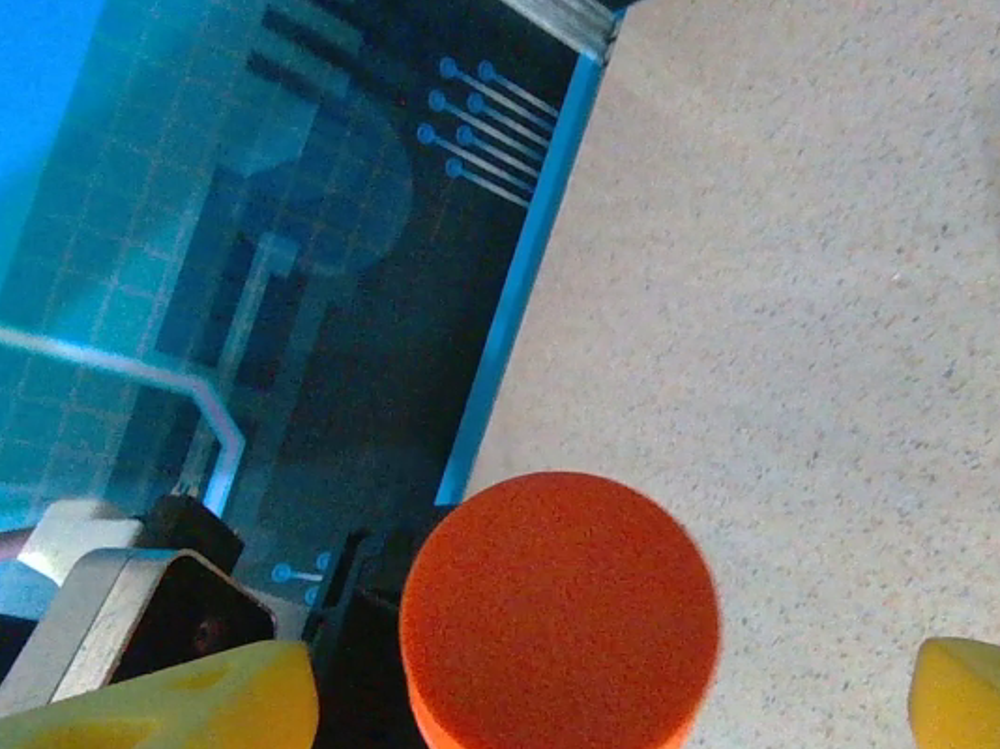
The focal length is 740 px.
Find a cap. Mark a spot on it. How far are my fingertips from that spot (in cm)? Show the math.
Where the fingertips would meet: at (611, 676), depth ~ 9.3 cm
Cap: at (560, 631), depth ~ 11.0 cm
Ahead = object depth - fingertip depth = 11.0 - 9.3 = 1.7 cm
Right of the fingertips ~ -0.7 cm
Down from the fingertips ~ 0.0 cm
Total distance = sqrt(ahead**2 + right**2 + down**2) = sqrt(1.7**2 + (-0.7)**2 + 0.0**2) = 1.8 cm
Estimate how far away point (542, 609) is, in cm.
11.2
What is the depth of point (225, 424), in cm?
68.0
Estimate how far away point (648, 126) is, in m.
0.662
